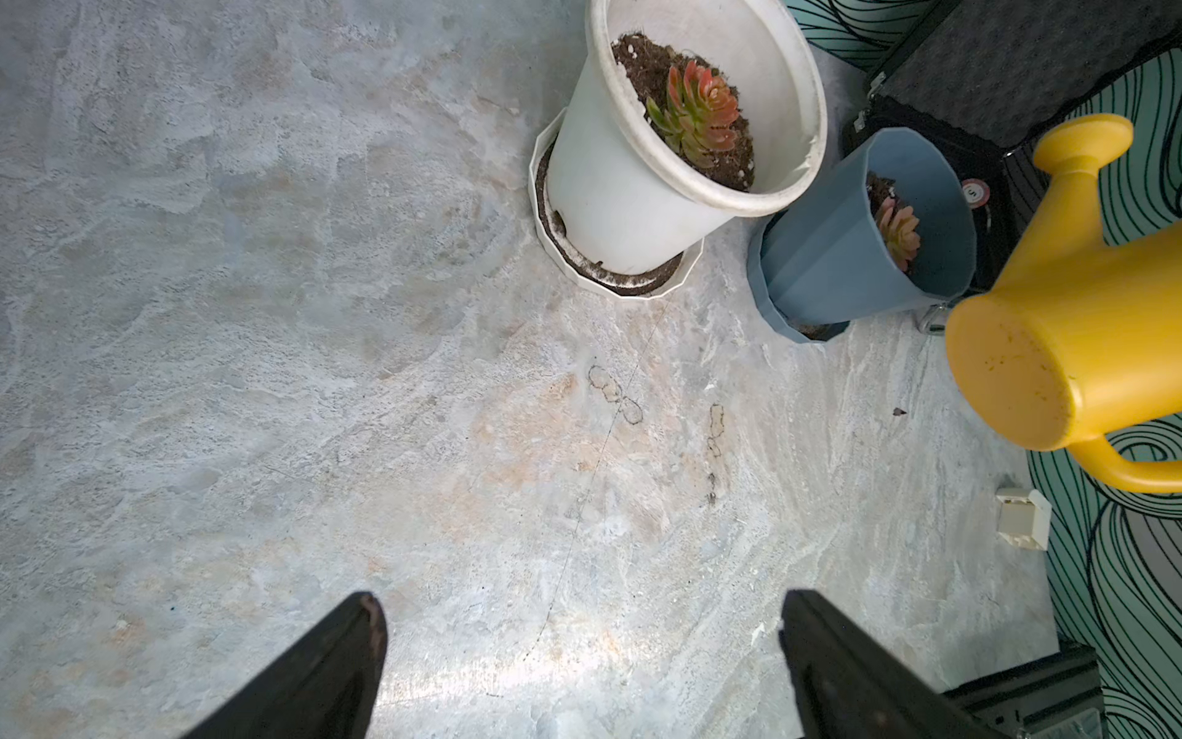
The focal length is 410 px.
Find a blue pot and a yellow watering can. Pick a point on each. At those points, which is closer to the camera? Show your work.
Blue pot: at (827, 275), depth ≈ 35.1 cm
Yellow watering can: at (1065, 347), depth ≈ 21.9 cm
Comparison: 21.9 < 35.1
Answer: yellow watering can
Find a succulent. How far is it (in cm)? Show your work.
Location: (699, 114)
Edge pixels: (667, 92), (734, 140)
Size in pixels = √((734 - 667)² + (140 - 92)²) = 82 px
True size ≈ 5.6 cm
Depth = focal length × true size / size in pixels = 410 × 5.6 / 82 = 28.0 cm
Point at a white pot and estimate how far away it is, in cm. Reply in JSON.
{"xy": [634, 201], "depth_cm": 25.7}
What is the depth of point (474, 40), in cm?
34.0
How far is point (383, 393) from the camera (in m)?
0.276
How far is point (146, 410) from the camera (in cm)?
22.9
